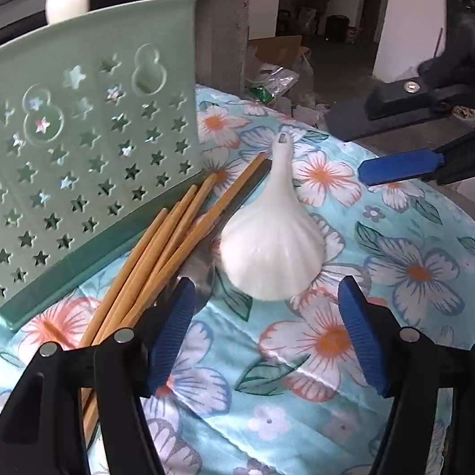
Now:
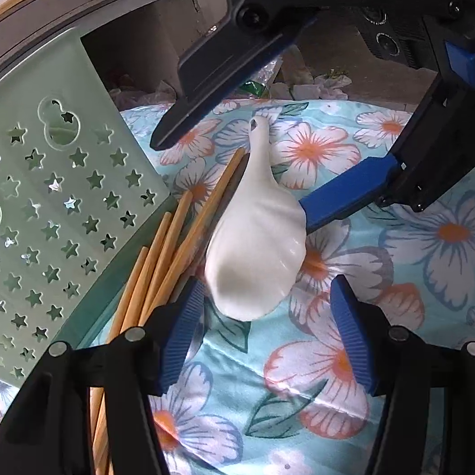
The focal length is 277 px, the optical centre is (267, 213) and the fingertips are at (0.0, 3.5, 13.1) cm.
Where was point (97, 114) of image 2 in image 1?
[180, 79]
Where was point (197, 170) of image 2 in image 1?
[221, 158]
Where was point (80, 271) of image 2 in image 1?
[104, 211]
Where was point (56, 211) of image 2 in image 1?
[110, 148]
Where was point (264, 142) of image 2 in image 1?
[288, 156]
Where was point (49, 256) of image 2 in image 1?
[85, 187]
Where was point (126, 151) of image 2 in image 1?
[186, 121]
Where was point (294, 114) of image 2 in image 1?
[315, 141]
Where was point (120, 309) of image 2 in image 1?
[134, 256]
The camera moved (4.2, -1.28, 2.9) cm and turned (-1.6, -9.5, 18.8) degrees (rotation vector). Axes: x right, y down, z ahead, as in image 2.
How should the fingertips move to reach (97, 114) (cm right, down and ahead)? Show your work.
In image 1: (180, 79)
Lens distortion: too large to triangulate
Depth ~ 12.7 cm
Right of the camera ~ -9.5 cm
Down from the camera ~ -5.6 cm
Offset = (right, down, depth) - fingertips = (-9.5, -5.6, 12.7) - (0.0, 3.5, 13.1) = (-9.5, -9.1, -0.4) cm
Between the fingers? no
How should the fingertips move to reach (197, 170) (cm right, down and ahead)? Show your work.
In image 1: (221, 158)
Lens distortion: small
With the camera's turn undone = (221, 158) rotated by (1.6, 9.5, -18.8) degrees = (250, 161)
Disparity in x = 250 - 197 = 53 px
Pixels from centre = 250 - 267 = -17 px
Depth = (focal length * move right - pixels from centre * move ahead) / disparity = (277 * 4.2 - (-17) * 2.9) / 53 = (1163.4 - (-49.3)) / 53 = 1212.7 / 53 = 22.9 cm
Right of the camera ~ -5.9 cm
Down from the camera ~ -3.6 cm
Offset = (right, down, depth) - fingertips = (-5.9, -3.6, 22.9) - (0.0, 3.5, 13.1) = (-5.9, -7.1, 9.8) cm
Between the fingers? no
